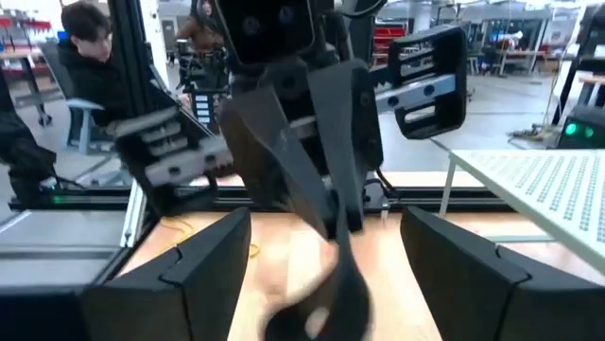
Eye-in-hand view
Report the depth value at the point at <46, 219>. Give it in millimeters.
578 mm
whats closer to the camera the point at <457, 43> or the point at <548, 274>
the point at <548, 274>
depth from camera for the point at <505, 121>
Give it in millimeters.
4030 mm
The point at <248, 150> vs the point at <198, 328>: is the first one nearer the camera? Yes or no?
no
What distance separates the point at <148, 229> from the camera? Give it in millimeters.
519 mm
How far apart, point to point, are the point at <198, 328> and the point at <248, 150>? Give it in millimeters.
93 mm
